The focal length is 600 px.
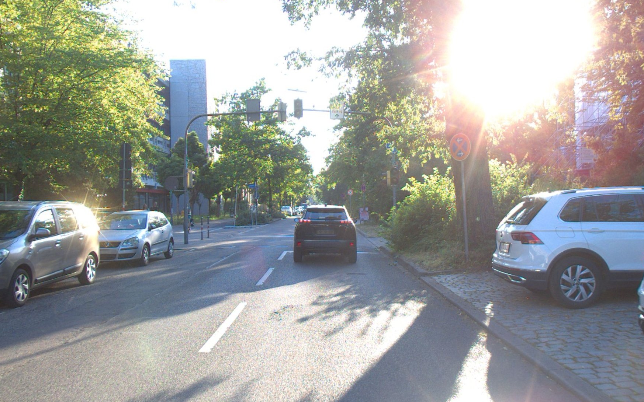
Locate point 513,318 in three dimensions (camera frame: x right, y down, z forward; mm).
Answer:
(2651, 1555, 8209)

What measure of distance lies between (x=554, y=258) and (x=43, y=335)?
6.89 m

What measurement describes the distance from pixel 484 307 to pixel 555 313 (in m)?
1.03

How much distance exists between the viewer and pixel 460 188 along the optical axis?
46.3ft

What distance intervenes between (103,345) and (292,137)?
4834cm

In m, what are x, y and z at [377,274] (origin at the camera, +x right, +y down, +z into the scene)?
(1.31, 1.66, 14.06)

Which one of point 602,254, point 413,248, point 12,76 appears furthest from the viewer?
point 12,76

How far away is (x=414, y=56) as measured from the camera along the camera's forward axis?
404 inches

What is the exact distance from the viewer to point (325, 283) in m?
12.3

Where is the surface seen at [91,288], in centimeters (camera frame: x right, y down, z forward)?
(-470, 170, 1225)

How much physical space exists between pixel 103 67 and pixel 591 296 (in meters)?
20.8

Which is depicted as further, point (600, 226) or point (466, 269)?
point (466, 269)

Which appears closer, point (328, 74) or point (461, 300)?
point (461, 300)

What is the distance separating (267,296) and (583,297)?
511 cm

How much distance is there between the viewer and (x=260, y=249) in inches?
874

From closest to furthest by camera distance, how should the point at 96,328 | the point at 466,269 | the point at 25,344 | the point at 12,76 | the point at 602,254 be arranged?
1. the point at 25,344
2. the point at 96,328
3. the point at 602,254
4. the point at 466,269
5. the point at 12,76

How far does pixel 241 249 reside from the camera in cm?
2263

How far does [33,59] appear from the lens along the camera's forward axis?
21469mm

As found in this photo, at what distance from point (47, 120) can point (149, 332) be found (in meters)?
19.8

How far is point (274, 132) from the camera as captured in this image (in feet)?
193

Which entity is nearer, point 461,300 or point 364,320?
point 364,320

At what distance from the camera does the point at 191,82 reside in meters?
78.9

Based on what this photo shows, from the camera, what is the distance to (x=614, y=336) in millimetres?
6771
